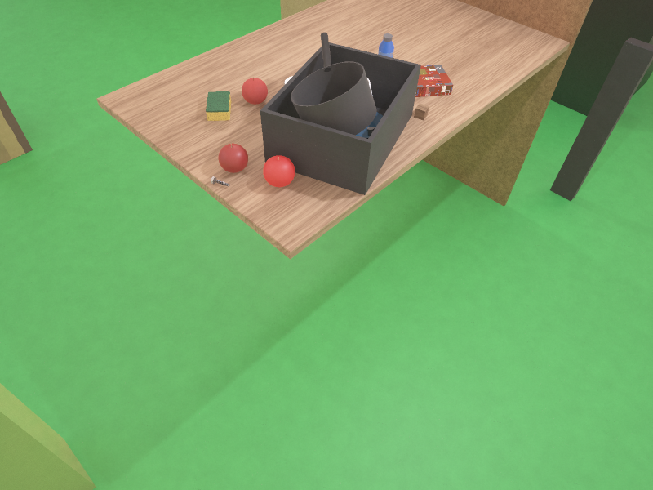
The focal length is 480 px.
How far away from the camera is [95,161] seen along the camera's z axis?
2.665 meters

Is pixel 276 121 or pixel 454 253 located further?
pixel 454 253

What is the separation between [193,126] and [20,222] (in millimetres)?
1441

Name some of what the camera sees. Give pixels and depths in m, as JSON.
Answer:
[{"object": "cube", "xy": [421, 111], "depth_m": 1.476}, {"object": "sponge", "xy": [218, 106], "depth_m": 1.456}, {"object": "pot", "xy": [330, 86], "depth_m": 1.330}, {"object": "box", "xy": [433, 82], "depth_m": 1.571}]

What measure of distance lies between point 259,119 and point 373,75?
37.1 cm

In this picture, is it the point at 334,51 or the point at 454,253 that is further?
the point at 454,253

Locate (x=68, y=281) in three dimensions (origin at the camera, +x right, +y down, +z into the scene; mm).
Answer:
(-1144, 161, 2137)

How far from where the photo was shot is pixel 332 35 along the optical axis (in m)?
1.839

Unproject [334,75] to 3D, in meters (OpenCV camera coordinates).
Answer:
(0.021, -0.459, 1.309)

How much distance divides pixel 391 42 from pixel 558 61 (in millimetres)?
769

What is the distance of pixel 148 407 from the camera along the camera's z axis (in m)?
1.776

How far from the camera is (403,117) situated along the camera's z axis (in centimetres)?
139.9

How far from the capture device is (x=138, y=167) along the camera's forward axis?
2.637 m

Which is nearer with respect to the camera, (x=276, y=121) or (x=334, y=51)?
(x=276, y=121)

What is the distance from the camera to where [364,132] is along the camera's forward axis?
1437 mm

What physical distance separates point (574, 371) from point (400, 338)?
2.259ft

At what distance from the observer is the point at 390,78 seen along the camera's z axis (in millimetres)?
1440

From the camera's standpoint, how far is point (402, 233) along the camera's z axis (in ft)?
7.759
